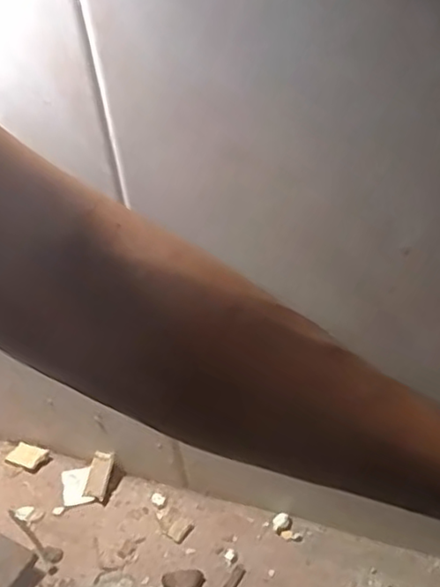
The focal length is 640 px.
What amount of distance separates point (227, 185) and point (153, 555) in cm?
27.2

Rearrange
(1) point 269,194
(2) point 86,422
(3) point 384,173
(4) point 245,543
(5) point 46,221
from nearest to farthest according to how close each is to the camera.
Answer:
(5) point 46,221 < (3) point 384,173 < (1) point 269,194 < (4) point 245,543 < (2) point 86,422

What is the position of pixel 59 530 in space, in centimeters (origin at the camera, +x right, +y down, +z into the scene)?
(-11.7, 17.7, 47.7)

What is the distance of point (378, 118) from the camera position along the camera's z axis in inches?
11.09

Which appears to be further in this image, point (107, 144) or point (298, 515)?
point (298, 515)

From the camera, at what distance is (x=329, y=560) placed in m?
0.428

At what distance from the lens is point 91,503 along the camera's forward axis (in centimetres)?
49.2

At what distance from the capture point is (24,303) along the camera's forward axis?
25.8 centimetres

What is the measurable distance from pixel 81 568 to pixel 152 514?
61mm

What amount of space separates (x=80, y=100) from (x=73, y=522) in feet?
1.001

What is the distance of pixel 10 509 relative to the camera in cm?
49.5

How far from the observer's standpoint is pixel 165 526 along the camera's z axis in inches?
18.35

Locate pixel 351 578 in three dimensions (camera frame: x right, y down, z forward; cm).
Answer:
(9.0, 19.7, 41.5)

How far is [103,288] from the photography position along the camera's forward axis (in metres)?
0.255

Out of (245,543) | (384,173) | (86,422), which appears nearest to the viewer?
(384,173)

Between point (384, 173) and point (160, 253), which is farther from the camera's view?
point (384, 173)

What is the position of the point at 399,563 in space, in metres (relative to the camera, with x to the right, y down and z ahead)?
(0.127, 0.191, 0.422)

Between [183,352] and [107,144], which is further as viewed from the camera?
[107,144]

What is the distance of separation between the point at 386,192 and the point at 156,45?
0.125 meters

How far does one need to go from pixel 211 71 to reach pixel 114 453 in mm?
309

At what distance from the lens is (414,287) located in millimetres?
318

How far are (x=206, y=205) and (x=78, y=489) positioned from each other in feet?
0.915

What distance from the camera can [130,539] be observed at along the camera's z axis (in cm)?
46.1
